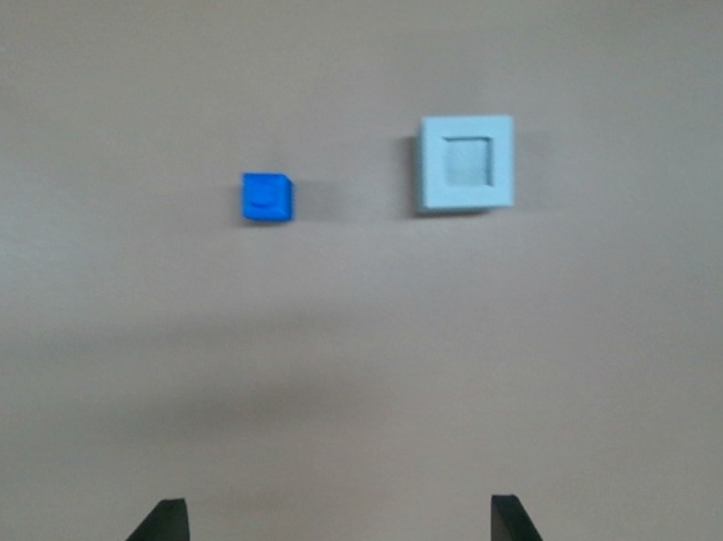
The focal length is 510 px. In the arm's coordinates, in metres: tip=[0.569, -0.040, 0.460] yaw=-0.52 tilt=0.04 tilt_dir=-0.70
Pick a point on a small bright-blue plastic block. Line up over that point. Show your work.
Small bright-blue plastic block: at (266, 192)
Spot straight below the gripper: (355, 310)
Offset right in the picture ≈ -0.087 m
Offset up in the picture ≈ 0.131 m
Picture right, in the arm's axes = (cos(yaw), sin(yaw)) = (cos(-0.52), sin(-0.52)) = (0.868, -0.497)
Picture up, in the arm's axes = (-sin(yaw), cos(yaw)) = (0.497, 0.868)
Move = offset right · picture right + offset up · picture up = -0.087 · (0.868, -0.497) + 0.131 · (0.497, 0.868) = (-0.010, 0.157) m
New position = tip + move = (0.569, -0.040) + (-0.010, 0.157) = (0.559, 0.117) m
Length of the move = √((-0.010)² + 0.157²) = 0.157 m
Lined up before moving (within 0.02 m)? 0.157 ≥ 0.02, so no
